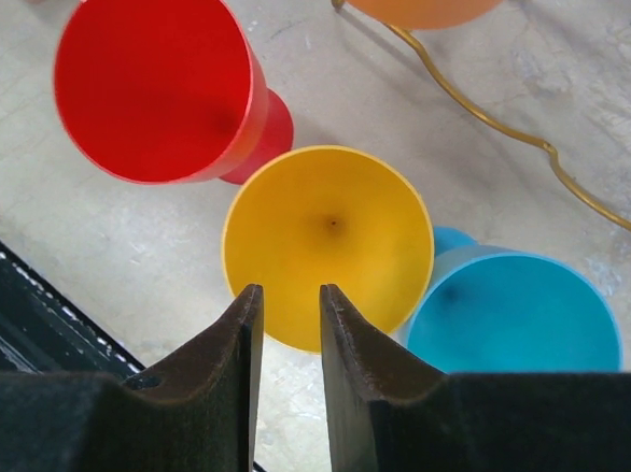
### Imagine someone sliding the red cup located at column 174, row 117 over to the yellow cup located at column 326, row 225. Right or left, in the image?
right

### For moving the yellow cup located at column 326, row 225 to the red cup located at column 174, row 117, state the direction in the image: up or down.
up

